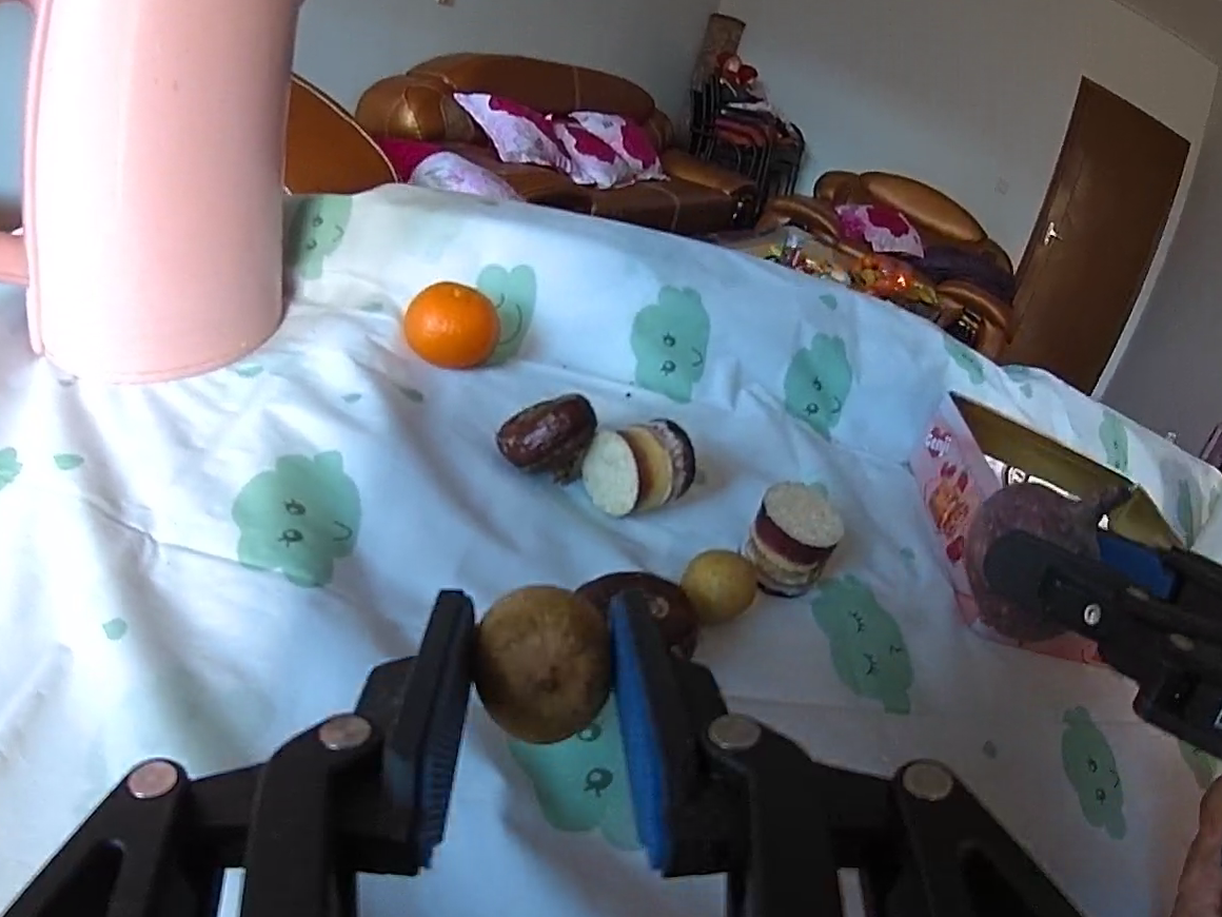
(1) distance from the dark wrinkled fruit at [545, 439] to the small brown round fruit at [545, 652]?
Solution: It comes to 14.0 cm.
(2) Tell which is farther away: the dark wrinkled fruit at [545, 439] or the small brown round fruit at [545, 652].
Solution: It's the dark wrinkled fruit.
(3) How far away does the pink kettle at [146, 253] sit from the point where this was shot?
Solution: Roughly 22.7 cm.
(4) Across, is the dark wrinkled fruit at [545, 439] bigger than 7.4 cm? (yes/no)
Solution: no
